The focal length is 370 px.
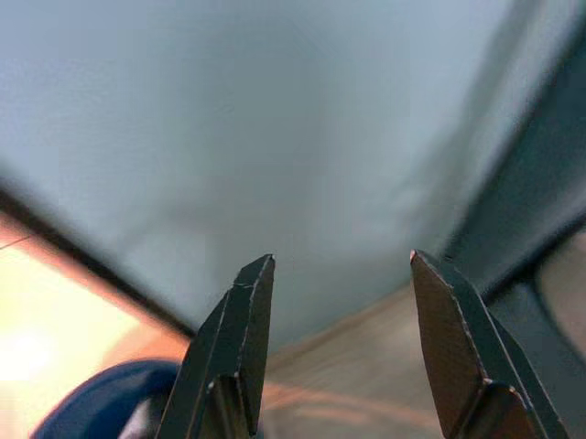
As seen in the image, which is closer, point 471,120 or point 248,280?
point 248,280

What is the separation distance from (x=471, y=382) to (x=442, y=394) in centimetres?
1.4

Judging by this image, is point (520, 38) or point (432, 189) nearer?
point (520, 38)

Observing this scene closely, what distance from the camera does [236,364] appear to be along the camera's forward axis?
7.1 centimetres

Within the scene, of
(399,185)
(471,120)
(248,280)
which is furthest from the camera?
(399,185)

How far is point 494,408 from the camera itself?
0.225ft

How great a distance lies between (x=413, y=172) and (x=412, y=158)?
0.96 inches

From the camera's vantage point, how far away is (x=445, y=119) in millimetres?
326

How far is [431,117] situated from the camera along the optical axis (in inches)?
12.56

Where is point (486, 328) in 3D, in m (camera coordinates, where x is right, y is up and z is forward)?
(0.038, -0.022, 0.076)

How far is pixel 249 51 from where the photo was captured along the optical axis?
0.221m

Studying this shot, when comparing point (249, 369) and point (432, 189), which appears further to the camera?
point (432, 189)

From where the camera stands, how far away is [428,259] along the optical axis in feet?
0.340

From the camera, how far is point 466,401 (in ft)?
0.242

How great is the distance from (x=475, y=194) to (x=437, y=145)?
0.457ft

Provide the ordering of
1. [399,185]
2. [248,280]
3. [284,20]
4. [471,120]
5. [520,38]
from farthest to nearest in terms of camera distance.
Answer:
[399,185] → [471,120] → [520,38] → [284,20] → [248,280]

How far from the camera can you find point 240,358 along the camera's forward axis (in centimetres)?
7.2

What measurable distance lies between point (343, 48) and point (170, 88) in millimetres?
110

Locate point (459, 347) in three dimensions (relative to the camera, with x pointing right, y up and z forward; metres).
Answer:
(0.034, -0.027, 0.078)

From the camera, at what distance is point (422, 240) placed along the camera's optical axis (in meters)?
0.545

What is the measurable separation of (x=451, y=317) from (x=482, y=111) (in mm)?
301

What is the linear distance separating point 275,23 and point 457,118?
194 millimetres

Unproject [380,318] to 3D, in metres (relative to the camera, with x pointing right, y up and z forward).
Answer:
(0.195, -0.227, 0.868)
